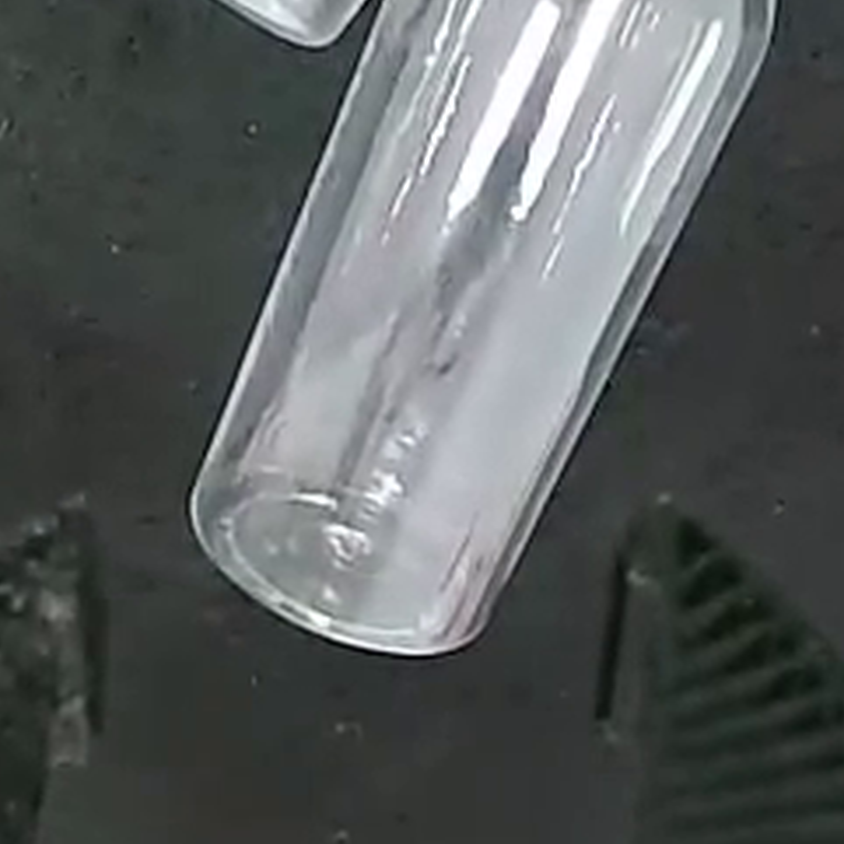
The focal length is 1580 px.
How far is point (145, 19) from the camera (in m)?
0.20
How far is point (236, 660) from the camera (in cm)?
23.7
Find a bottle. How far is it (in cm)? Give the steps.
Position in the image: (576, 26)
Edges: (356, 86), (674, 240)
Span in the image = √((674 − 356)² + (240 − 86)²) = 353 px
Physical span ≈ 4.0 cm
Depth = focal length × physical span ÷ span in the image = 1580 × 4.0 ÷ 353 = 17.9 cm
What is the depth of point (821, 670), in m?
0.11
